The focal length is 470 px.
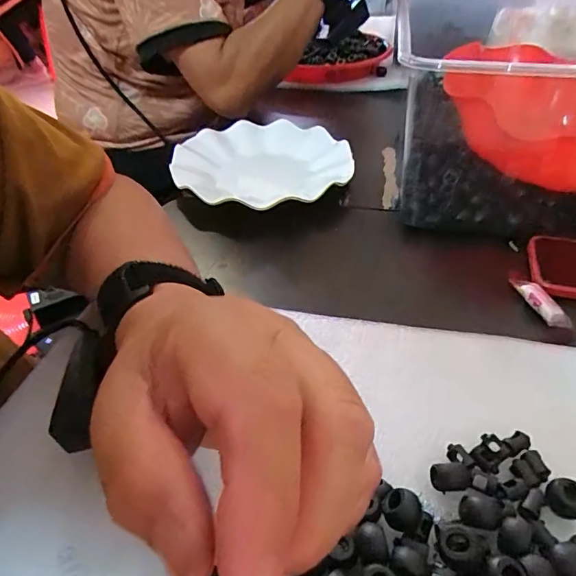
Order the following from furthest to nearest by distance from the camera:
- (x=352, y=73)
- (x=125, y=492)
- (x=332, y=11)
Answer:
(x=352, y=73) → (x=332, y=11) → (x=125, y=492)

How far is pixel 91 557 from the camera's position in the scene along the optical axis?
208mm

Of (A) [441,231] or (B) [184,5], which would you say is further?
(B) [184,5]

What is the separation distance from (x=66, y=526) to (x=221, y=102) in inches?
20.13

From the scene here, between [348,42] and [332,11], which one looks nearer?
[332,11]

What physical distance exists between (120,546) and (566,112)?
54.3cm

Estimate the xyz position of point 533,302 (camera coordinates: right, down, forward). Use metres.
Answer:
(0.177, 0.011, 0.337)

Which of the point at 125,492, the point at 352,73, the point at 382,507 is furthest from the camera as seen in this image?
the point at 352,73

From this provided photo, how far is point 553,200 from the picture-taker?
1.346ft

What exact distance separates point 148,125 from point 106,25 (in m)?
0.140

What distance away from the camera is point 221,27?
55.0cm

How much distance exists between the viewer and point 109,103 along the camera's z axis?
70.9 centimetres

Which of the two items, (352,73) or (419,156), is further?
(352,73)

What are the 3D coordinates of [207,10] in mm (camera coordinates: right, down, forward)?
(-94, -322, 541)

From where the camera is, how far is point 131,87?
0.691 metres

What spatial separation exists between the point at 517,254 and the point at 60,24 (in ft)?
2.197

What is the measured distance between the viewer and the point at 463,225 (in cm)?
40.2

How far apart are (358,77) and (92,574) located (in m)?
0.657

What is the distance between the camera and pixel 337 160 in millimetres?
484

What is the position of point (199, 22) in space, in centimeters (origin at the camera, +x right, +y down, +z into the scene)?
(-10.4, -31.2, 54.7)

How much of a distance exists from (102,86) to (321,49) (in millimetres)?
326

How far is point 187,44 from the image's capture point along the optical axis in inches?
21.76

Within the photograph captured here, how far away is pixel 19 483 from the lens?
0.235 m
